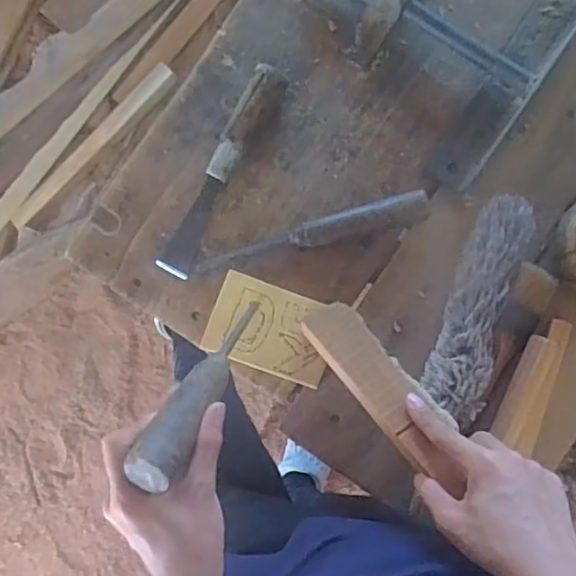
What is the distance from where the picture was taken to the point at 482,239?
0.60 m

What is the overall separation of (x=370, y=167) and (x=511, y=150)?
147 millimetres

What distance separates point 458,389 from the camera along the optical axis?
58.2 cm

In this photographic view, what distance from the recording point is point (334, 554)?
493 millimetres

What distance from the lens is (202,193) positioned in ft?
2.13

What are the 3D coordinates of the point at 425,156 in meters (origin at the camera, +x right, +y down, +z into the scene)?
(0.143, -0.137, 0.654)

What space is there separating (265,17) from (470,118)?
239mm

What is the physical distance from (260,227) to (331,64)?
185 mm

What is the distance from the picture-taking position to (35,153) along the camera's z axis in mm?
1513

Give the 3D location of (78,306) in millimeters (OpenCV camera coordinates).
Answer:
(-482, 44, 1439)

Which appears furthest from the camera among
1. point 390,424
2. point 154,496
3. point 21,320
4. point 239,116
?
point 21,320

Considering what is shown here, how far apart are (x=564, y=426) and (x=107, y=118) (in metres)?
1.27

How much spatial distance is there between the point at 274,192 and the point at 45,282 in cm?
94.0

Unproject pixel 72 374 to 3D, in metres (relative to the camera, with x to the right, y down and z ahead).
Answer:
(-0.506, 0.203, 1.456)

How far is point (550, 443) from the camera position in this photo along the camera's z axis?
61.7cm

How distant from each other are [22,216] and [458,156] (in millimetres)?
1183

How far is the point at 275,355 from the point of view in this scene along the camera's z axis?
24.69 inches

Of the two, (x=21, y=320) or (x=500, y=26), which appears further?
(x=21, y=320)

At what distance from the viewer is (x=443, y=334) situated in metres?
0.61

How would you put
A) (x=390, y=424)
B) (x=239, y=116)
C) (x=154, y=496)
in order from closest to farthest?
(x=154, y=496) < (x=390, y=424) < (x=239, y=116)

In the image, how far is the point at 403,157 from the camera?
25.81 inches

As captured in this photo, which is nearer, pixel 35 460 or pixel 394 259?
pixel 394 259
